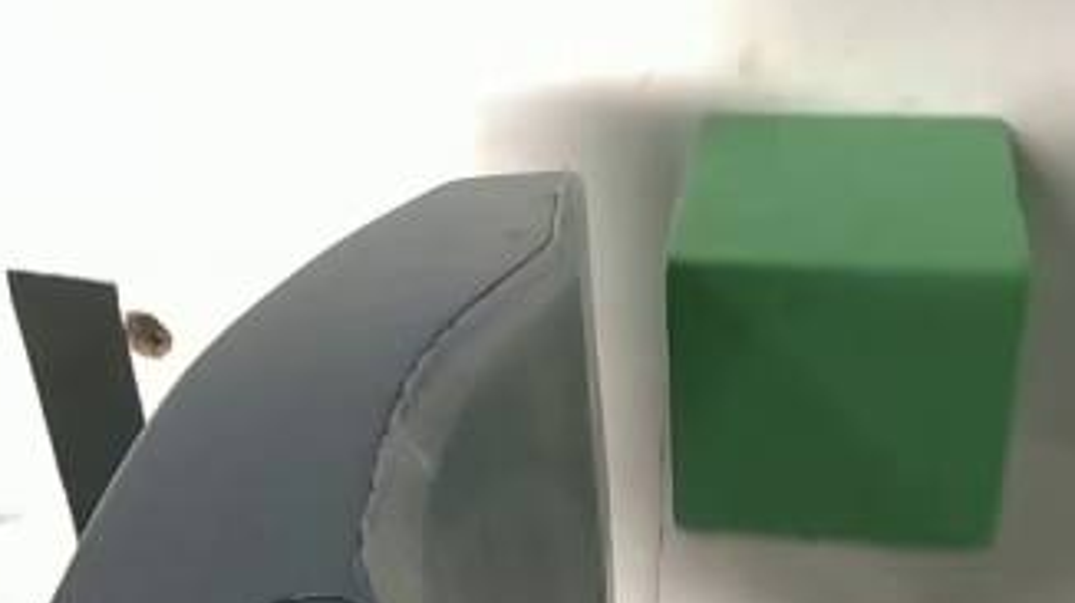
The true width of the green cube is 3.7 cm.
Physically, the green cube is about 5.5 cm in length.
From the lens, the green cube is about 13.6 cm away.
